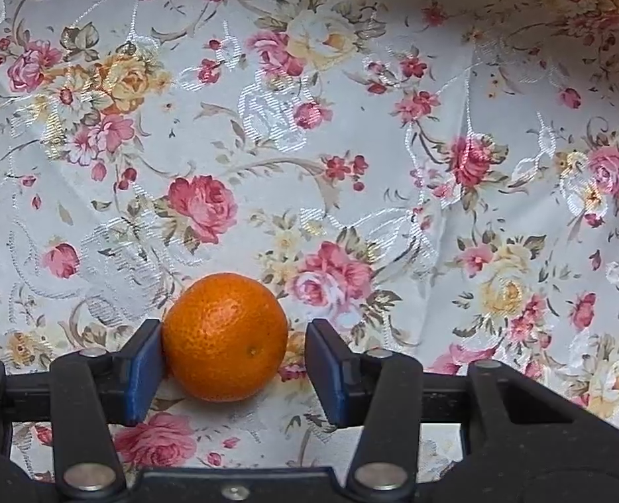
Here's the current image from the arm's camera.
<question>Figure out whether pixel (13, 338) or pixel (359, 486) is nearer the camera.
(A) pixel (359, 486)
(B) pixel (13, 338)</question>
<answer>(A)</answer>
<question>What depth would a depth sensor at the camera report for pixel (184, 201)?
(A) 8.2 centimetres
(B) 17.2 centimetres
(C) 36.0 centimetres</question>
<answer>(B)</answer>
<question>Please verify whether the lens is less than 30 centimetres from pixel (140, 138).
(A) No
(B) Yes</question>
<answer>(B)</answer>
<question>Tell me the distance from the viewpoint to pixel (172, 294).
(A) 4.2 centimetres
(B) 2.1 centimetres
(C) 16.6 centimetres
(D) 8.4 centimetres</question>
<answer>(C)</answer>
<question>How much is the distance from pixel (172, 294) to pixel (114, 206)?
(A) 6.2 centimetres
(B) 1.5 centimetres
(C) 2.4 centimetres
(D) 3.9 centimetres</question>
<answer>(D)</answer>
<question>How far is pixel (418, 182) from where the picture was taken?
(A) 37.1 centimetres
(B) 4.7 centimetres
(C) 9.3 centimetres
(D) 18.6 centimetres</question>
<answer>(D)</answer>
